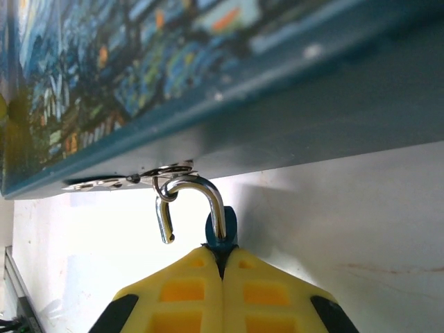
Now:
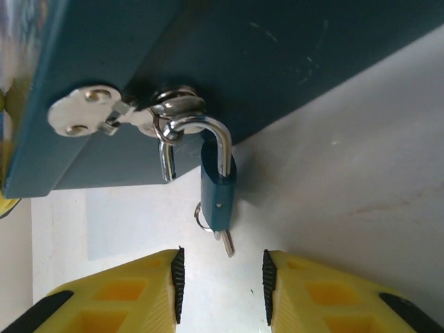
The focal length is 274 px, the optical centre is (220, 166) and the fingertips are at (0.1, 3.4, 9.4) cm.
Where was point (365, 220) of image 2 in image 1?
[354, 274]
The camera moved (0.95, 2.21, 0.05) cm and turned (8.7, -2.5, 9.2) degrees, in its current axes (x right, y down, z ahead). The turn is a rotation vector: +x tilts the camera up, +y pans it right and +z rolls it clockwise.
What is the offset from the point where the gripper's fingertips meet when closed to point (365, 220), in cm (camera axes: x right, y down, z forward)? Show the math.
In image 1: (354, 274)
Lens distortion: small
Without the rotation = (354, 274) rotated by (-8.7, 2.5, -9.2) degrees = (400, 302)
Parallax in y = 302 - 220 = 82 px
Pixels from centre = 302 - 166 = 136 px
Depth = (focal length * move down - pixels from centre * move ahead) / parallax = (274 * 2.21 - 136 * 0.05) / 82 = (605.54 - 6.8) / 82 = 598.74 / 82 = 7.3 cm
Right of the camera = (x - centre x) * depth / focal length = (365 - 220) * 7.3 / 274 = 3.9 cm
Down from the camera = (y - centre y) * depth / focal length = (220 - 166) * 7.3 / 274 = 1.4 cm
Offset = (right, down, depth) - fingertips = (3.9, 1.4, 7.3) - (0.1, 3.4, 9.4) = (3.8, -2.0, -2.1) cm
Would closing now pinch that exact spot? no
